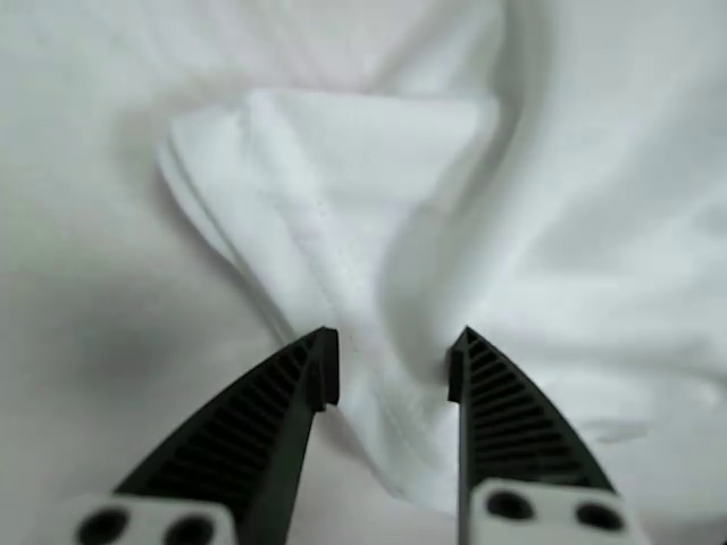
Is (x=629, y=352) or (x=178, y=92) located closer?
(x=178, y=92)

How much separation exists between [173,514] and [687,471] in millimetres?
186

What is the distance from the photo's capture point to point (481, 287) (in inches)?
5.47

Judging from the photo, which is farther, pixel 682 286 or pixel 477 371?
pixel 682 286

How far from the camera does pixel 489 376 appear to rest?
104 millimetres

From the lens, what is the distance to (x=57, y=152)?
0.114 metres

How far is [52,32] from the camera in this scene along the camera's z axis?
0.107 meters

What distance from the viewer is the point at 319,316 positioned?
13.9cm

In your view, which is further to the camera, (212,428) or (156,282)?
(156,282)

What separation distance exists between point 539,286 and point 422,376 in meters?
0.042

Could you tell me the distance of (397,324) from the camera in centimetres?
14.5

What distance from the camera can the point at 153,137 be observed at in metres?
0.122

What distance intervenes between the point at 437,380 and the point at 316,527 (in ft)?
0.229

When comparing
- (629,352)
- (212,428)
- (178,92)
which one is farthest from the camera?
(629,352)

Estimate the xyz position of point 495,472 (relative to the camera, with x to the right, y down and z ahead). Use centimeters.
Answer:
(2.3, 3.2, 8.1)

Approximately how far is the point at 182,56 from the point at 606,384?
0.500 ft

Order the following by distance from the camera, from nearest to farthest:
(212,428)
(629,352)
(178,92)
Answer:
(212,428) → (178,92) → (629,352)

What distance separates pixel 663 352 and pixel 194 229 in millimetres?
143

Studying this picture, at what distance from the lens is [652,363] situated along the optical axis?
162mm

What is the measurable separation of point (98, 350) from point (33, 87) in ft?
0.205

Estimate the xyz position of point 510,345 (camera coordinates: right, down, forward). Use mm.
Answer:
(46, 23, 150)

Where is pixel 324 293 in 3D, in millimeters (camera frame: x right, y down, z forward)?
(-7, 7, 138)

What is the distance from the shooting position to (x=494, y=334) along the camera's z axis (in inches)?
5.80
